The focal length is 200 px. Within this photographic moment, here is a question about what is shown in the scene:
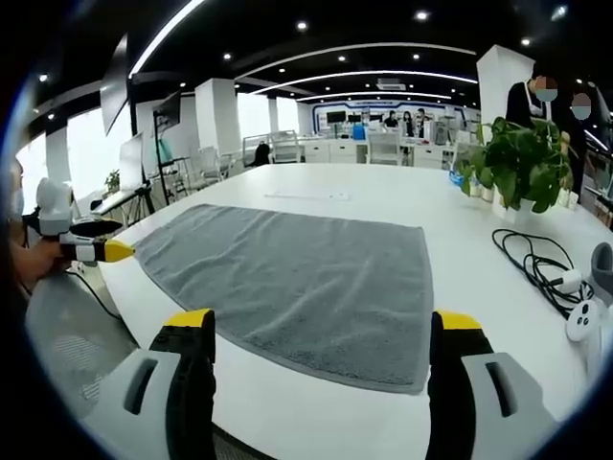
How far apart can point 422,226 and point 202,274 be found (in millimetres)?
449

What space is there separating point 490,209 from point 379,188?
396 millimetres

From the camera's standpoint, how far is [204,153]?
10.411ft

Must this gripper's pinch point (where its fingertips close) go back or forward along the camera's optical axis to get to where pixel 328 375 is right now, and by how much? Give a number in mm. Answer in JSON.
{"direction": "forward", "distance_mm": 29}

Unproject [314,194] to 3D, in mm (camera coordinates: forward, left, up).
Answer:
(650, 7, 96)

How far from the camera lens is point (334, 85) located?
5.63 metres

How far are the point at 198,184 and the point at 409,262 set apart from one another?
3.27m

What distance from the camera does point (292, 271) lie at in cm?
30.9

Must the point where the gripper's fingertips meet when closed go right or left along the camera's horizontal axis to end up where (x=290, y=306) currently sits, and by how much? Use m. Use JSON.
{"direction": "left", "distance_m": 0.045}

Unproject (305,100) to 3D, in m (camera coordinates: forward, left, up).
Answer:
(6.068, 0.410, 4.262)

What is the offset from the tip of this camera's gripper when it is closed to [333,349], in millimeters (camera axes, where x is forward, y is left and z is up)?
(57, -6, -77)

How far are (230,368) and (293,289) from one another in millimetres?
141

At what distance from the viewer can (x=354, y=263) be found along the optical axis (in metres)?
0.32

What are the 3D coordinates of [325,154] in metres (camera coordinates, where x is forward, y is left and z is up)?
(2.847, -0.120, 1.009)

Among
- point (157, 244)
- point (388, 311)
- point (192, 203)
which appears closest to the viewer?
point (388, 311)

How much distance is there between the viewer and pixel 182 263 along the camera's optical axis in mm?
336

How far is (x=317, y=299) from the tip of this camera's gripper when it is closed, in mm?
134

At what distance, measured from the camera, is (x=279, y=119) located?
5.78m

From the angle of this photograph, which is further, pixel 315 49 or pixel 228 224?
pixel 315 49

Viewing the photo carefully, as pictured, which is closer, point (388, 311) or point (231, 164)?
point (388, 311)

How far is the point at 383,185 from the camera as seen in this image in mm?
696

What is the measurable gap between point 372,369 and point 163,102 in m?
2.47

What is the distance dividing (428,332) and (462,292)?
91 mm

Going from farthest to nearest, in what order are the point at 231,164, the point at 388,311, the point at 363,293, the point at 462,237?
the point at 231,164
the point at 462,237
the point at 363,293
the point at 388,311

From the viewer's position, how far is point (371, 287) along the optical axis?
26.4 centimetres

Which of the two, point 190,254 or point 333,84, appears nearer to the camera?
point 190,254

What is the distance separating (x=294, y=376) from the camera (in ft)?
0.52
